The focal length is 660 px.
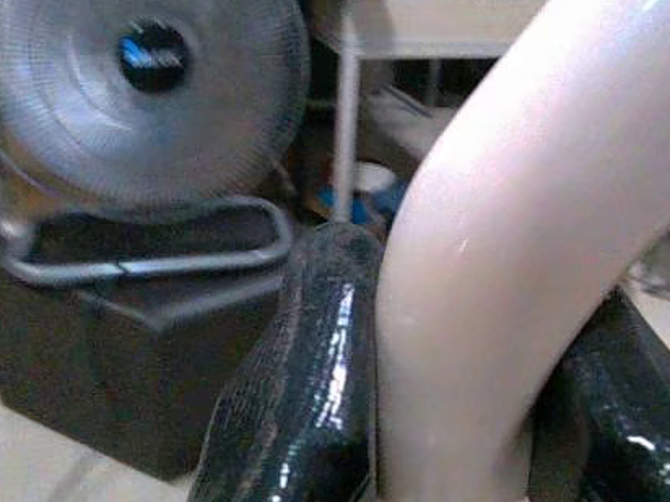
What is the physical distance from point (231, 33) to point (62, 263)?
0.396 metres

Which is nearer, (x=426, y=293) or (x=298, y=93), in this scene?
(x=426, y=293)

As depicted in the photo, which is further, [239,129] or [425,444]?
[239,129]

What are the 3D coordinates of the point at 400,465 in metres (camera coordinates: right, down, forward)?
(0.007, 0.023, 0.073)

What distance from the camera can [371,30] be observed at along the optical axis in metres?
1.181

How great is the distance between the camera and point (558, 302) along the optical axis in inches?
2.44

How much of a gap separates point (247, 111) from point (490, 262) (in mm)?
917

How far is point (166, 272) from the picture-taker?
3.113 feet

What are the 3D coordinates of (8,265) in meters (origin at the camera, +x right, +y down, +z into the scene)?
(-0.444, 0.018, 0.948)

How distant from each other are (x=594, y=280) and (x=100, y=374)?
0.988m

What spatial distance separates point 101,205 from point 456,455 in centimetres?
92.3

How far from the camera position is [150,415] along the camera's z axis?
3.153ft

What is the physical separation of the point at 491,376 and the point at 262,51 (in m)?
0.922

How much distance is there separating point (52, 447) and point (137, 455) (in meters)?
0.154

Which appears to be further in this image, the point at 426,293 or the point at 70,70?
the point at 70,70

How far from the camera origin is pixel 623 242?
6.3 centimetres

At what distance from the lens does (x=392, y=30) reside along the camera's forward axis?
1.195 m

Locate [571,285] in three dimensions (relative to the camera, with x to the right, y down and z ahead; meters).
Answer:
(0.023, 0.003, 0.062)

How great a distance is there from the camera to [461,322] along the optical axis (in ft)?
0.212

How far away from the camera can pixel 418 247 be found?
6.7cm

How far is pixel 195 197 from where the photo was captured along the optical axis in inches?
37.85
